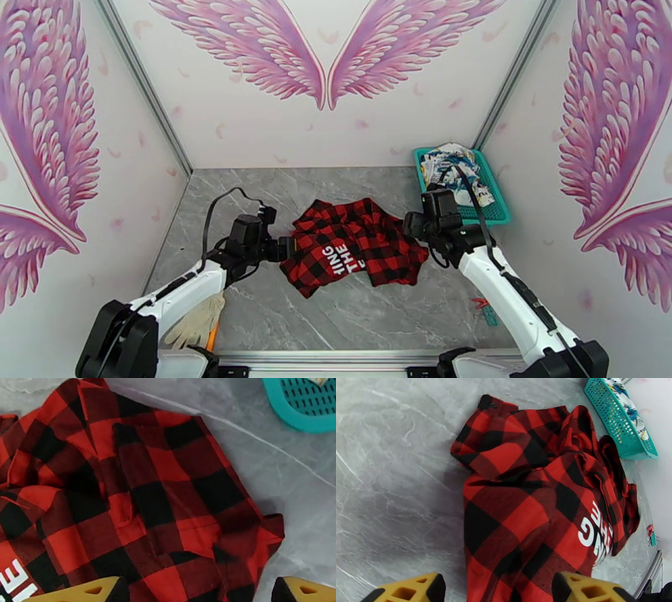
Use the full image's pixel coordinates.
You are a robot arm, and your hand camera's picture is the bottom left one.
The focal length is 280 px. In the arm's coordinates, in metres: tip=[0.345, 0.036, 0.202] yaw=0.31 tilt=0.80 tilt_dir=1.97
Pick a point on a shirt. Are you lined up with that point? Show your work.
Shirt: pixel (124, 513)
Going straight down, the gripper lands at: (218, 561)
Offset right in the picture ≈ -0.089 m
Offset up in the picture ≈ 0.044 m
Picture right, in the arm's axes = (cos(yaw), sin(yaw)) = (cos(0.31), sin(0.31)) = (0.952, 0.305)
Picture up, in the arm's axes = (-sin(yaw), cos(yaw)) = (-0.305, 0.952)
Move = offset right × picture right + offset up × picture up = -0.089 × (0.952, 0.305) + 0.044 × (-0.305, 0.952) = (-0.098, 0.015) m
New position = tip + move = (0.345, 0.036) + (-0.098, 0.015) = (0.247, 0.051) m
Distance to move = √((-0.098)² + 0.015²) = 0.099 m
Lined up (within 0.02 m)? 0.099 ≥ 0.02, so no
